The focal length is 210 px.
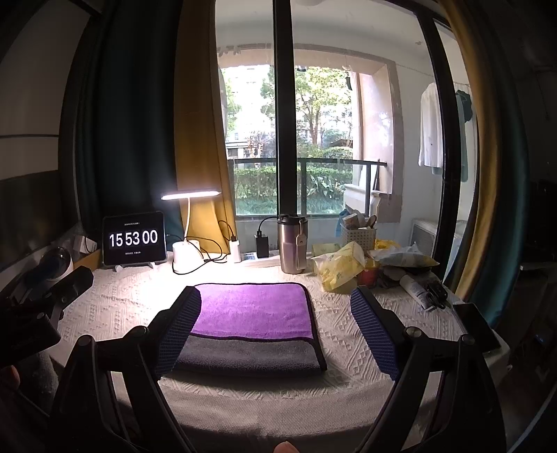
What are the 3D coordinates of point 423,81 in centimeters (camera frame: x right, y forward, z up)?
(152.4, 142.4, 151.1)

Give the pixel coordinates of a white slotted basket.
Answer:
(359, 235)

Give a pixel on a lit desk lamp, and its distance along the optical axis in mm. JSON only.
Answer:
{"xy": [187, 254], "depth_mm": 642}

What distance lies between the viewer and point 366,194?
7.613ft

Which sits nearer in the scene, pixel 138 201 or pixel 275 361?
pixel 275 361

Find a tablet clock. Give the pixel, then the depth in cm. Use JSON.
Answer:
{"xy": [133, 239], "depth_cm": 62.6}

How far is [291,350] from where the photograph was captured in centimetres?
31.5

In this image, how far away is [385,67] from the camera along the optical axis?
170.2 centimetres

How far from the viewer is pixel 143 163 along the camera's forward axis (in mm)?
618

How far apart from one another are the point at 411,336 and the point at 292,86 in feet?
2.715

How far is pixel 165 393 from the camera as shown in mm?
217

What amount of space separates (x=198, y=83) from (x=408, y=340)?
0.719 m

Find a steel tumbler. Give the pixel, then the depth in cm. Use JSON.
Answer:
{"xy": [292, 244], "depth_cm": 57.8}

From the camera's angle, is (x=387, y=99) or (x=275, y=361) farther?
(x=387, y=99)

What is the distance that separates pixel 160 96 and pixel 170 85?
0.048 m

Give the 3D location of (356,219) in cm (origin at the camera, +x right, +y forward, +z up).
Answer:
(24.5, 62.0, 2.7)

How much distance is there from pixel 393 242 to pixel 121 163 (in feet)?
3.302

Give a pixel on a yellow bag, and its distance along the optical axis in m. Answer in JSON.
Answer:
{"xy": [339, 267], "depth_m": 0.475}

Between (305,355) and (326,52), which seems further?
(326,52)

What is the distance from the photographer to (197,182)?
0.627 metres

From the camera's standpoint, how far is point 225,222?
26.95 inches

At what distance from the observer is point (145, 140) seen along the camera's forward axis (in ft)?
1.922
